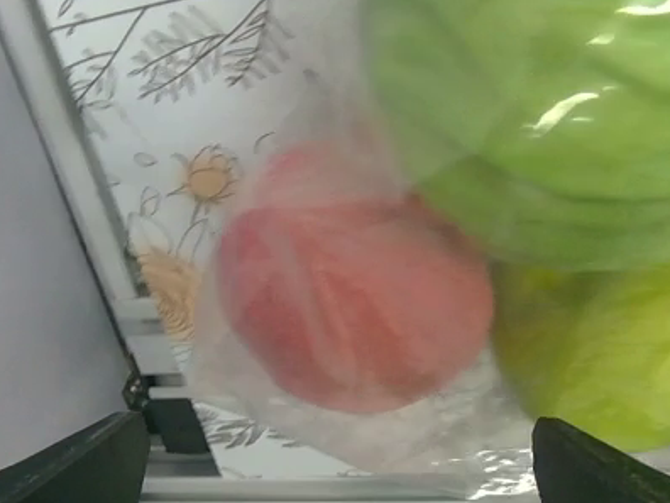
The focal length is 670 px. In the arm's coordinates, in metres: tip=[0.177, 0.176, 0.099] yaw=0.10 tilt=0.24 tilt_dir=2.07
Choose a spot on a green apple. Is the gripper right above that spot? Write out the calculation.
Green apple: at (594, 90)
Spot straight below the gripper: (365, 241)
Error right in the image ~ 0.042 m
Error up in the image ~ 0.073 m
Image right, in the arm's axes = (cos(yaw), sin(yaw)) = (cos(0.10), sin(0.10)) = (0.995, 0.100)
Image up, in the arm's axes = (-sin(yaw), cos(yaw)) = (-0.100, 0.995)
Move = error right * image right + error up * image up = 0.042 * (0.995, 0.100) + 0.073 * (-0.100, 0.995) = (0.034, 0.077) m
New position = tip + move = (0.177, 0.176) + (0.034, 0.077) = (0.211, 0.253) m
Distance to move = sqrt(0.034**2 + 0.077**2) = 0.084 m
Lined up (within 0.02 m)? 0.084 >= 0.02, so no
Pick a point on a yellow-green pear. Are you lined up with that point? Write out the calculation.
Yellow-green pear: at (630, 354)
Spot straight below the gripper: (365, 241)
Error right in the image ~ 0.066 m
Error up in the image ~ 0.013 m, ignoring height (the point only appears below the landing spot because of the viewpoint)
Image right, in the arm's axes = (cos(yaw), sin(yaw)) = (cos(0.10), sin(0.10)) = (0.995, 0.100)
Image up, in the arm's axes = (-sin(yaw), cos(yaw)) = (-0.100, 0.995)
Move = error right * image right + error up * image up = 0.066 * (0.995, 0.100) + 0.013 * (-0.100, 0.995) = (0.064, 0.020) m
New position = tip + move = (0.177, 0.176) + (0.064, 0.020) = (0.241, 0.196) m
Distance to move = sqrt(0.064**2 + 0.020**2) = 0.067 m
Lined up (within 0.02 m)? 0.067 >= 0.02, so no
